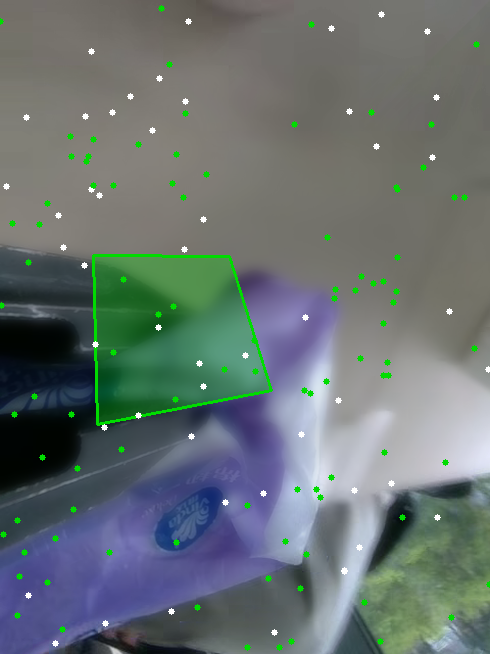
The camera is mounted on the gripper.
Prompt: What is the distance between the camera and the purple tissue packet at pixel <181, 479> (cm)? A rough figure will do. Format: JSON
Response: {"estimate_cm": 12}

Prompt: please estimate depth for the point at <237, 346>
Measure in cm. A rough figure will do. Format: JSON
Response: {"estimate_cm": 7}

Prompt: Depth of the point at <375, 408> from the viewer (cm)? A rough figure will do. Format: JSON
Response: {"estimate_cm": 34}

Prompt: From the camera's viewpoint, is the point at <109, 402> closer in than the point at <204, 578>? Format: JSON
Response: {"estimate": true}

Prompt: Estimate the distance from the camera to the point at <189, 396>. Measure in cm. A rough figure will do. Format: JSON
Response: {"estimate_cm": 7}

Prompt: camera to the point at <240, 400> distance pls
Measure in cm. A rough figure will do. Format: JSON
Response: {"estimate_cm": 8}

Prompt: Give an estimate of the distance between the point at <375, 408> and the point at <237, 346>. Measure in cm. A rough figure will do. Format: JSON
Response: {"estimate_cm": 30}

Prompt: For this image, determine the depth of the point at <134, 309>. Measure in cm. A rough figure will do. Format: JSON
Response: {"estimate_cm": 7}

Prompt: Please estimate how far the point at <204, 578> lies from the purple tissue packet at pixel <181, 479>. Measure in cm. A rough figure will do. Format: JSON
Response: {"estimate_cm": 3}

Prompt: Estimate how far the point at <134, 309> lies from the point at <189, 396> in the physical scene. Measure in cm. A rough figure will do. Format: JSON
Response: {"estimate_cm": 2}

